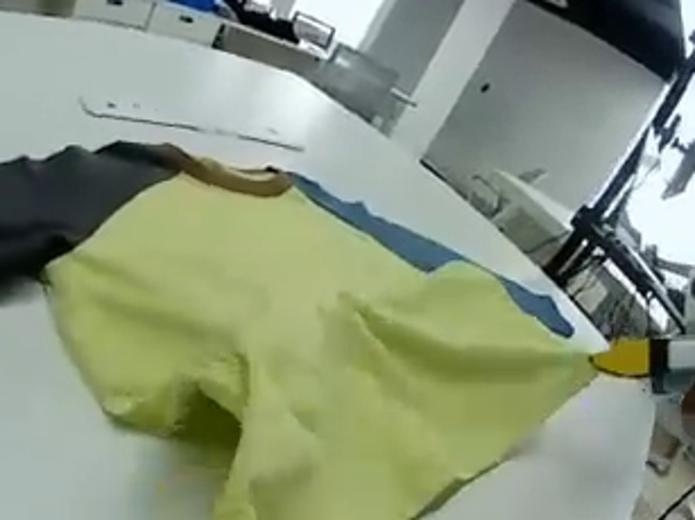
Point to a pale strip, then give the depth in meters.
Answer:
[189, 116], 0.516 meters

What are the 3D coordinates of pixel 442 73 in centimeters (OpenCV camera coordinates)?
(96.5, -176.7, 424.4)

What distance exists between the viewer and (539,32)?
458.2cm

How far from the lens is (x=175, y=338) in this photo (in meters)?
0.215

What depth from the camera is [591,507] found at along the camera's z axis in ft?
1.021

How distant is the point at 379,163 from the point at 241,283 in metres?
0.551

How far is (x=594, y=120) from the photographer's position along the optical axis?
431.7 centimetres

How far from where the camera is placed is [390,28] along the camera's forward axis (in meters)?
4.340

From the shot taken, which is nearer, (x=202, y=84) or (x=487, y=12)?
(x=202, y=84)

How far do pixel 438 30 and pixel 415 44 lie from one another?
270 mm

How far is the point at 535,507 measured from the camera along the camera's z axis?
268 millimetres

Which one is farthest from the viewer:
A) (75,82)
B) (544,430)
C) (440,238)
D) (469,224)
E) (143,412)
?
(469,224)

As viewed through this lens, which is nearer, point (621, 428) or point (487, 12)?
point (621, 428)

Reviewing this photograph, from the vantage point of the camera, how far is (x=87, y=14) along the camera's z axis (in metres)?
1.793

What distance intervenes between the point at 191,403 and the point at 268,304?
0.109 m

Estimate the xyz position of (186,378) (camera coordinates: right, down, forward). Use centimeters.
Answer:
(-6.3, 4.6, 17.6)

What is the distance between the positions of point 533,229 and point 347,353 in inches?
93.39

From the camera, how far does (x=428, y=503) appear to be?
21.7 centimetres
